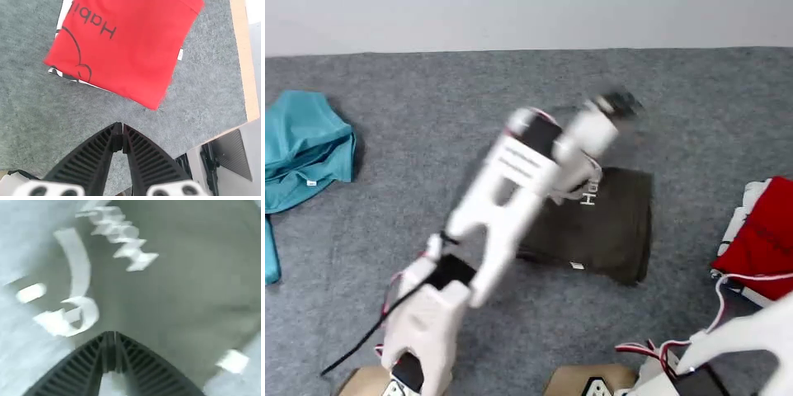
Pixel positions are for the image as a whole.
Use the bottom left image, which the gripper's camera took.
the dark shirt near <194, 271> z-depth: 7 inches
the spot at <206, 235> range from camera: 7 inches
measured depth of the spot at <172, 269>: 7 inches
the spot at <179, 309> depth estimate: 8 inches
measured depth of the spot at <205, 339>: 8 inches
